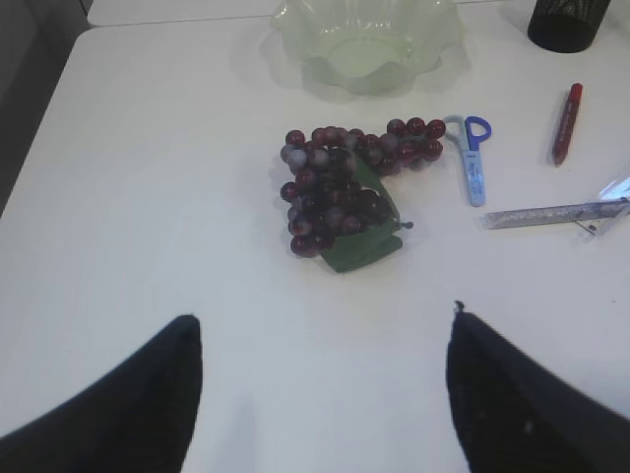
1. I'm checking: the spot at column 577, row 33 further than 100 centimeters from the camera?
no
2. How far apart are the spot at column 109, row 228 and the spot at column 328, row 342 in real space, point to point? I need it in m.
0.233 meters
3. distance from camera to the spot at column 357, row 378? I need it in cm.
35.6 centimeters
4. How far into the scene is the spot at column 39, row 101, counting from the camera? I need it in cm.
122.4 centimeters
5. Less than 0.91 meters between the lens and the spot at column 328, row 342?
yes
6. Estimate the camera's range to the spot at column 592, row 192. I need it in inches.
18.1 inches
